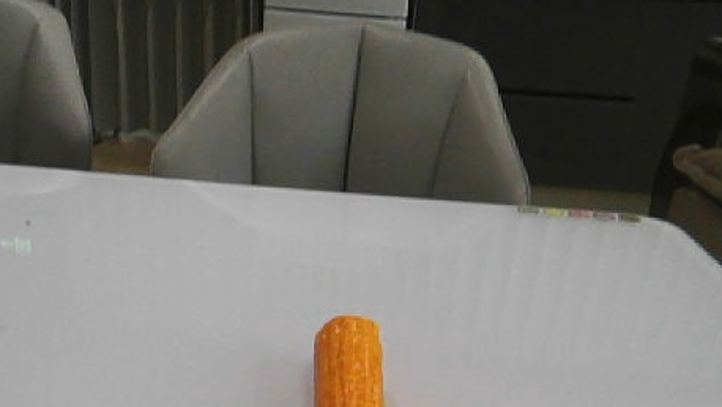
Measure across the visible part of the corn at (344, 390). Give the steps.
Actual span ≈ 3.8 cm
Edges: (316, 391), (382, 389)
Span in pixels = √((382 - 316)² + (391 - 389)²) = 66 px
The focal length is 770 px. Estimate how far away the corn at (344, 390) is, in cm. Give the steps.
Distance = focal length × actual span / span in pixels = 770 × 3.8 / 66 = 44.3 cm
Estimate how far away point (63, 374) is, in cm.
49.8
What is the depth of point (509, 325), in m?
0.61
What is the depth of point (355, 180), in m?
1.04
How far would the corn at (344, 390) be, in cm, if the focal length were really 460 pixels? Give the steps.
Distance = focal length × actual span / span in pixels = 460 × 3.8 / 66 = 26.5 cm
